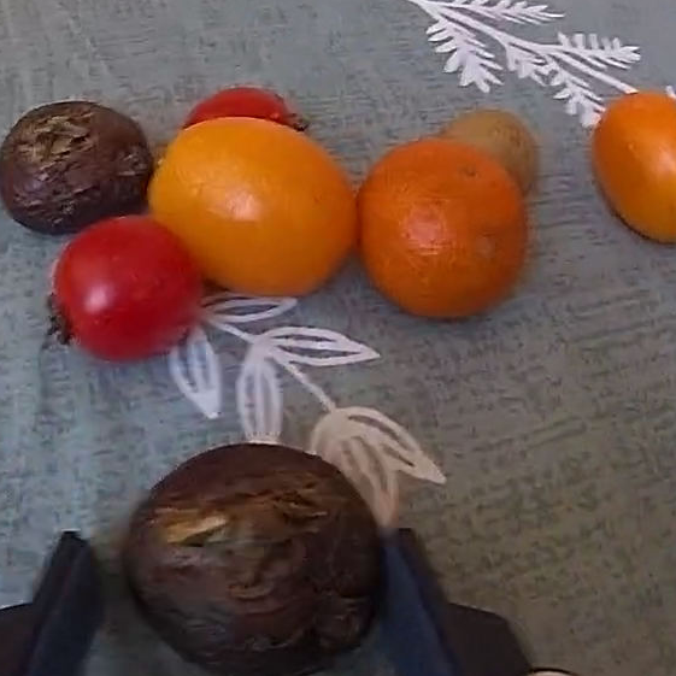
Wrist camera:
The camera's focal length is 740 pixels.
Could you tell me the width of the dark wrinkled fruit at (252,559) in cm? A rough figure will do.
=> About 4 centimetres.
